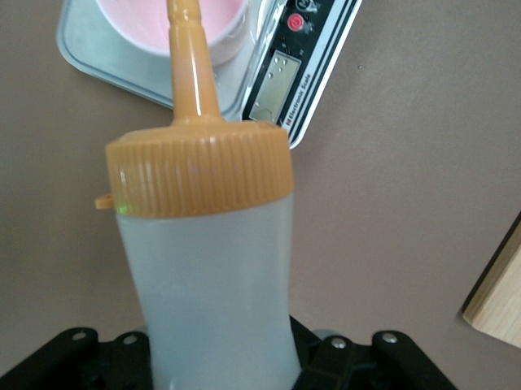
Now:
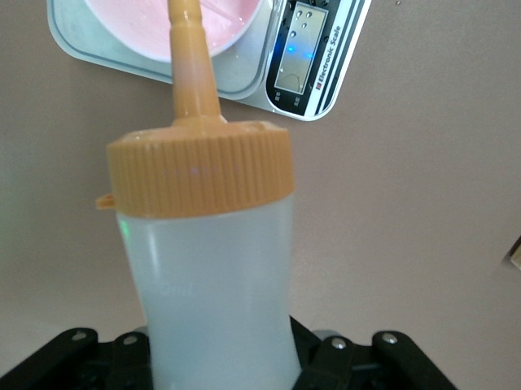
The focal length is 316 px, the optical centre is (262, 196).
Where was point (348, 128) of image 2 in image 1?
[312, 167]
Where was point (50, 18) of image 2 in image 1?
[60, 30]
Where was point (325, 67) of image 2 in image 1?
[295, 107]
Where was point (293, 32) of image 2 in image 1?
[270, 74]
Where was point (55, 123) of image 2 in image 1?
[38, 128]
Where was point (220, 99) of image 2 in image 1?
hidden
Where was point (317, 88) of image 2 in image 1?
[287, 124]
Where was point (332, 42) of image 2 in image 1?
[303, 86]
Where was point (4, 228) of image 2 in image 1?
out of view
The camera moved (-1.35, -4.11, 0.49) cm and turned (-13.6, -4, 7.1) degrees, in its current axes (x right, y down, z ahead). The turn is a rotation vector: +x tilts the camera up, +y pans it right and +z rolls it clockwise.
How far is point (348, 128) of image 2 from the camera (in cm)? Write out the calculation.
Same point in image 1: (312, 167)
Lens distortion: small
Without the rotation = (312, 167) rotated by (13.6, 4, -7.1) degrees = (329, 79)
Parallax in y = 79 - 128 = -49 px
Pixels from centre = 79 - 196 = -117 px
Depth = (focal length · move down - pixels from centre · move ahead) / parallax = (316 · (-4.11) - (-117) · 0.49) / (-49) = (-1298.76 - (-57.33)) / (-49) = -1241.43 / (-49) = 25.3 cm
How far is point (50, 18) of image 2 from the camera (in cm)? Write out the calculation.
Same point in image 1: (60, 30)
Lens distortion: small
Without the rotation = (60, 30) rotated by (13.6, 4, -7.1) degrees = (35, -39)
Parallax in y = -39 - 18 = -57 px
Pixels from centre = -39 - 196 = -235 px
Depth = (focal length · move down - pixels from centre · move ahead) / parallax = (316 · (-4.11) - (-235) · 0.49) / (-57) = (-1298.76 - (-115.15)) / (-57) = -1183.61 / (-57) = 20.8 cm
